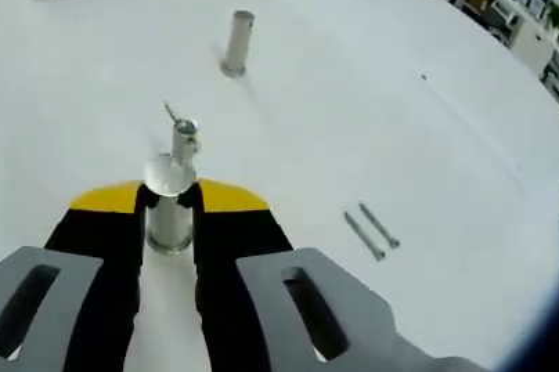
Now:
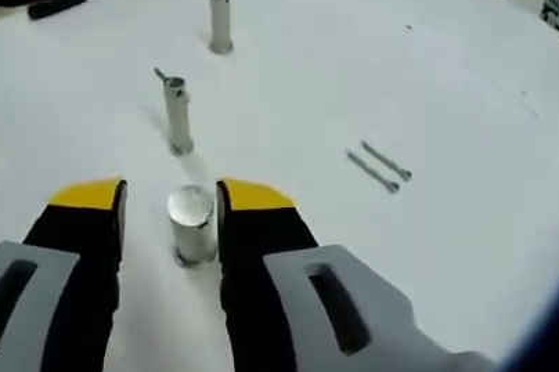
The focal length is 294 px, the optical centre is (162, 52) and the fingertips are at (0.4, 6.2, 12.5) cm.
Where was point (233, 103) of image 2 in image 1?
[238, 138]
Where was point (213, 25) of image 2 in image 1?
[230, 45]
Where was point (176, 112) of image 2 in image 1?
[183, 156]
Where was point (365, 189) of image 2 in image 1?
[354, 250]
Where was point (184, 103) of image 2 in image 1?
[192, 151]
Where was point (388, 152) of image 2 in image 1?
[381, 217]
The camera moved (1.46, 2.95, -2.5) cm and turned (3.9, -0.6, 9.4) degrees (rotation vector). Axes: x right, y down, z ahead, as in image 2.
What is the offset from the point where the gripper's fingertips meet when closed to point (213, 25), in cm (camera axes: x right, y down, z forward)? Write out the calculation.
In image 1: (230, 45)
Lens distortion: small
Corrected for the turn = (230, 45) rotated by (-3.9, 0.6, -9.4) degrees = (233, 54)
Parallax in y = 54 - 25 = 29 px
Pixels from centre = 54 - 52 = 2 px
Depth = (focal length * move down - pixels from centre * move ahead) / parallax = (294 * 2.95 - 2 * (-2.5)) / 29 = (867.3 - (-5)) / 29 = 872.3 / 29 = 30.1 cm
Right of the camera = (x - centre x) * depth / focal length = (213 - 162) * 30.1 / 294 = 5.2 cm
Down from the camera = (y - centre y) * depth / focal length = (25 - 52) * 30.1 / 294 = -2.8 cm
From the fingertips = (right, down, depth) - fingertips = (5.2, -2.8, 30.1) - (0.4, 6.2, 12.5) = (4.8, -9.0, 17.6) cm
Would the fingertips close on that exact spot? no
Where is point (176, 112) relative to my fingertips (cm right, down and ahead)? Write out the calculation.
In image 1: (183, 156)
Lens distortion: small
Corrected for the turn = (183, 156) rotated by (-3.9, 0.6, -9.4) degrees = (206, 174)
Parallax in y = 174 - 112 = 62 px
Pixels from centre = 174 - 52 = 122 px
Depth = (focal length * move down - pixels from centre * move ahead) / parallax = (294 * 2.95 - 122 * (-2.5)) / 62 = (867.3 - (-305)) / 62 = 1172.3 / 62 = 18.9 cm
Right of the camera = (x - centre x) * depth / focal length = (176 - 162) * 18.9 / 294 = 0.9 cm
Down from the camera = (y - centre y) * depth / focal length = (112 - 52) * 18.9 / 294 = 3.9 cm
From the fingertips = (right, down, depth) - fingertips = (0.9, 3.9, 18.9) - (0.4, 6.2, 12.5) = (0.5, -2.3, 6.4) cm
Would the fingertips close on that exact spot? no
